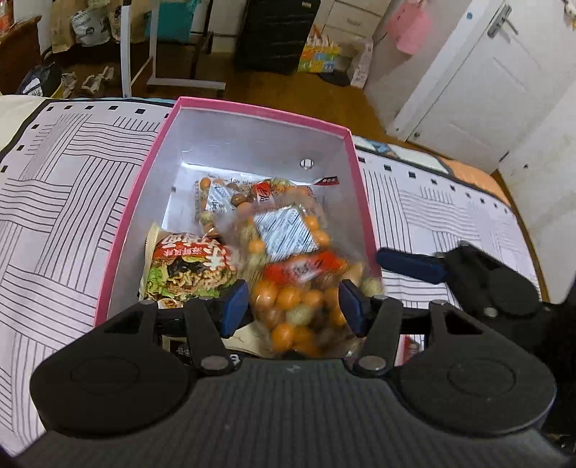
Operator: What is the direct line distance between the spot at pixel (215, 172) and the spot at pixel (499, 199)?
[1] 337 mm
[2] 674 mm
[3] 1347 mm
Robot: 2
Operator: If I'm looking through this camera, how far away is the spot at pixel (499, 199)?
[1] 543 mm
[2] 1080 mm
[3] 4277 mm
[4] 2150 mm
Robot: 1
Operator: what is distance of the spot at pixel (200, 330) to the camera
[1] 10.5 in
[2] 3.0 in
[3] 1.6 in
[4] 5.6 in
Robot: 2
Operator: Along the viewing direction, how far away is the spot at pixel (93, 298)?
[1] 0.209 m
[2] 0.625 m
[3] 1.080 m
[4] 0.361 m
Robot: 1
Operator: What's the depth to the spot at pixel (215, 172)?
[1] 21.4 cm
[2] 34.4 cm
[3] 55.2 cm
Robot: 2
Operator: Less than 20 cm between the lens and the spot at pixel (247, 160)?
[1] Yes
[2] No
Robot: 2
